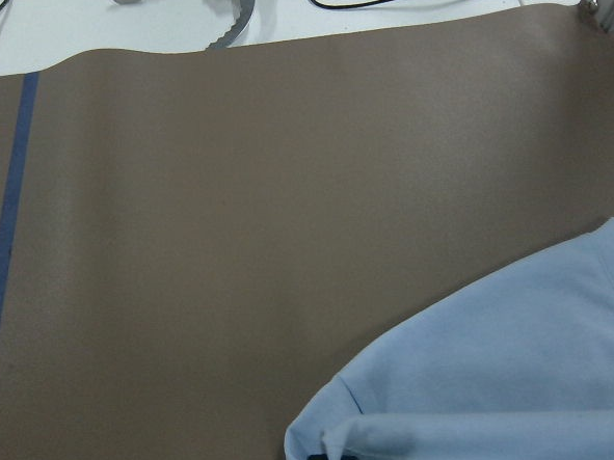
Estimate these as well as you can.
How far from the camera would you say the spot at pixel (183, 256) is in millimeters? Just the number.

254

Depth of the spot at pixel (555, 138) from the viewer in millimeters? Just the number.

278

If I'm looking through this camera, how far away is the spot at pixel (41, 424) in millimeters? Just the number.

220

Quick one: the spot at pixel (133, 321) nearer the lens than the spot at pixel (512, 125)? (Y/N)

Y

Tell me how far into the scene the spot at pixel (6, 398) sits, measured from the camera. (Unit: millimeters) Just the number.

226

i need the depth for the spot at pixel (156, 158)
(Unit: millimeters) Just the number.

281

